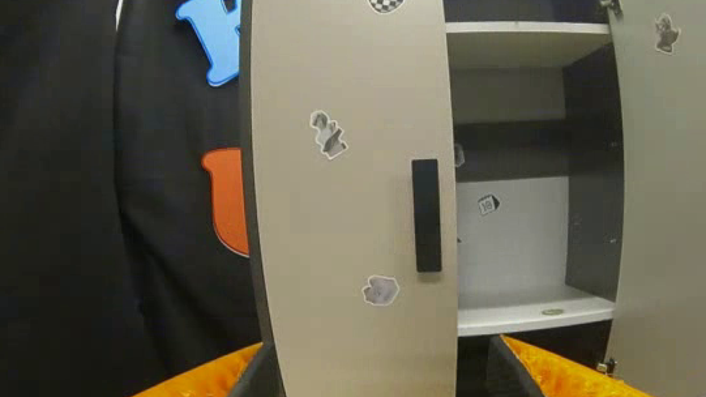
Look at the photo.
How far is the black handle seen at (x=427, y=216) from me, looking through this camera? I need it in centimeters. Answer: It's 23.2 centimeters away.
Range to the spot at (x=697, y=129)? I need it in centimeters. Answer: 14.4 centimeters, roughly.
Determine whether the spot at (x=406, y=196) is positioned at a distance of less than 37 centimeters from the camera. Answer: yes
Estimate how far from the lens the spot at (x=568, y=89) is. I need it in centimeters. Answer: Estimated at 33.5 centimeters.
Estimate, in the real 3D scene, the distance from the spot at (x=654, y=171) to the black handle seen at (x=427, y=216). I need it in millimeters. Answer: About 135 millimeters, straight-line.
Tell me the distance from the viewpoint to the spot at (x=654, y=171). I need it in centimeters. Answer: 18.9 centimeters from the camera.
